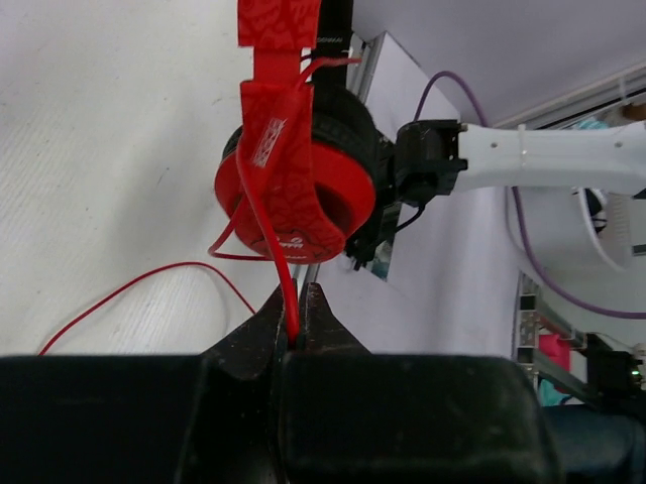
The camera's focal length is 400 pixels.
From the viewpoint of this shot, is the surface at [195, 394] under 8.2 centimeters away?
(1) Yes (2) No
1
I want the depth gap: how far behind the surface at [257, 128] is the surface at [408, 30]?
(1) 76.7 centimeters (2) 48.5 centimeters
2
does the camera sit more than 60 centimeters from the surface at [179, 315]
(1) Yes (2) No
2
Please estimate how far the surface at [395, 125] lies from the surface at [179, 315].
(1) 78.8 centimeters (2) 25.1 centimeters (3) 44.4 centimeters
3
